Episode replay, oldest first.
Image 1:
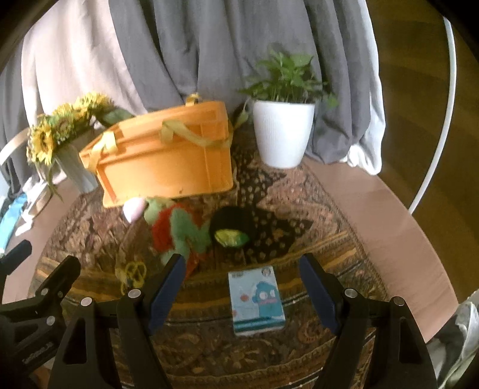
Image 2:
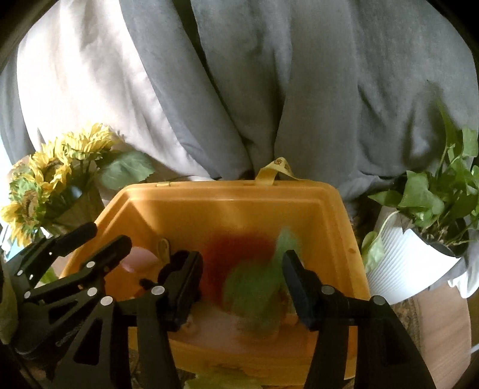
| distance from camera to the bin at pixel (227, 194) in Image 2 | 21.5cm |
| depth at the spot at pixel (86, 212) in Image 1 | 32.5cm |
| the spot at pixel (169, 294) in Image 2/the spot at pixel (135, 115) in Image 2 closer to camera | the spot at pixel (169, 294) in Image 2 |
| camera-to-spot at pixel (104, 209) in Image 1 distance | 33.2cm |
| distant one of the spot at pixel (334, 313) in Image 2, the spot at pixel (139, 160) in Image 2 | the spot at pixel (139, 160) in Image 2 |
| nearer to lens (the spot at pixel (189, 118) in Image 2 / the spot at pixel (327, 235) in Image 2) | the spot at pixel (327, 235) in Image 2 |
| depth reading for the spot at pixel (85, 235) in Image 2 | 13.5cm |
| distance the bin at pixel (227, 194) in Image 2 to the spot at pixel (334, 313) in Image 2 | 17.3cm |
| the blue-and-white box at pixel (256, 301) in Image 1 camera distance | 17.2cm |
